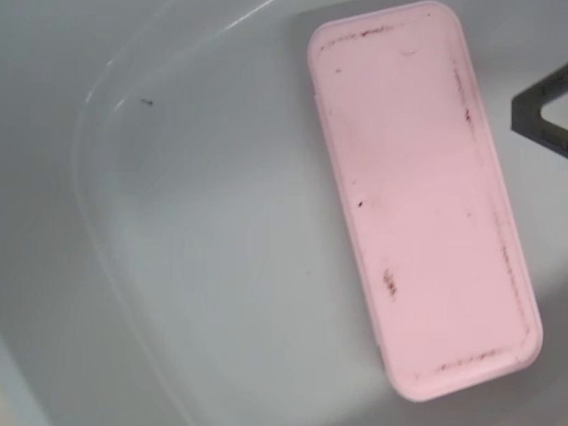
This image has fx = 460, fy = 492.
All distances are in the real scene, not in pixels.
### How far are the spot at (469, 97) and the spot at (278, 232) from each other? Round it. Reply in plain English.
Straight-line distance, the spot at (469, 97) to the spot at (278, 232): 13 centimeters.

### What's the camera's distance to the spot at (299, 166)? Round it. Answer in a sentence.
The spot at (299, 166) appears at a camera distance of 29 centimeters.

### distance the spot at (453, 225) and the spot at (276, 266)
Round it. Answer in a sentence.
The Euclidean distance from the spot at (453, 225) to the spot at (276, 266) measures 10 centimeters.

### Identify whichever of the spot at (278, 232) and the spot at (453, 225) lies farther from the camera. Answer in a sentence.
Between the spot at (278, 232) and the spot at (453, 225), the object deeper in the scene is the spot at (278, 232).

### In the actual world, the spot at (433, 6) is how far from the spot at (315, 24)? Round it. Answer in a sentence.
The real-world distance between the spot at (433, 6) and the spot at (315, 24) is approximately 7 centimeters.

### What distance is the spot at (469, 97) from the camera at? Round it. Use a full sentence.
The camera's distance to the spot at (469, 97) comes out to 25 centimeters.

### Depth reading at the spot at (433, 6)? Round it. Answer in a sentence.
The range from the camera to the spot at (433, 6) is 27 centimeters.

